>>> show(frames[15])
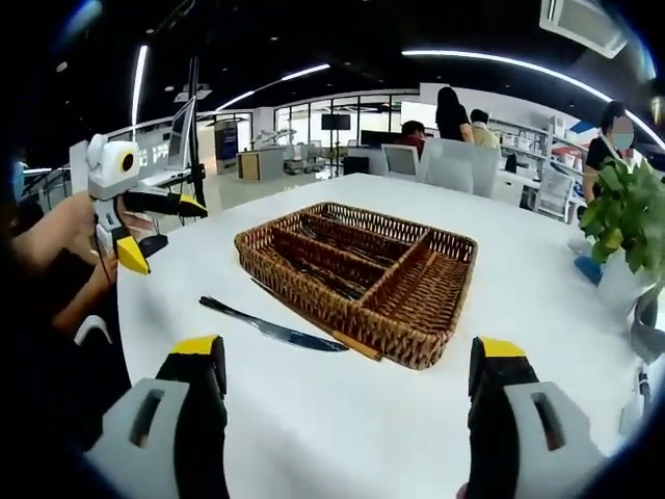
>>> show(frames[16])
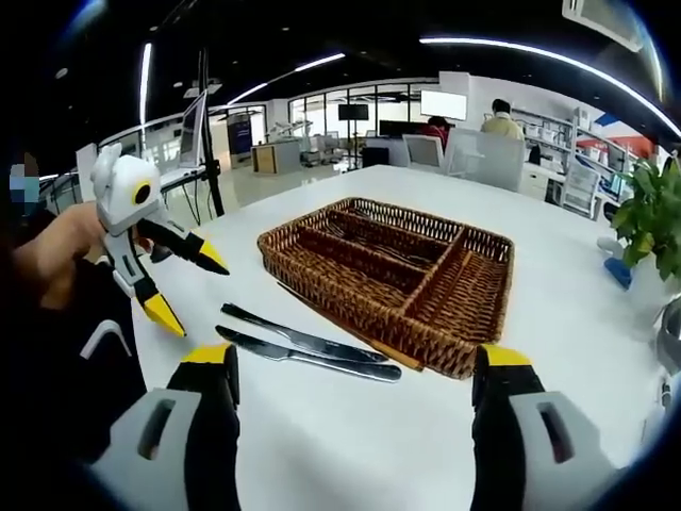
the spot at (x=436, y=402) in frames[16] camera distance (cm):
15.9
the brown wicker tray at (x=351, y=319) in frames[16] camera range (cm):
24.2
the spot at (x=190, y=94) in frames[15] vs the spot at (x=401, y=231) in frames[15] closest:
spot at (x=401, y=231) in frames[15]
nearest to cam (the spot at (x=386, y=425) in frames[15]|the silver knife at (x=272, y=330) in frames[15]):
spot at (x=386, y=425) in frames[15]
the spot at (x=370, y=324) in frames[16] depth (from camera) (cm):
22.4
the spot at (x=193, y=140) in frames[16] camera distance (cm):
51.0
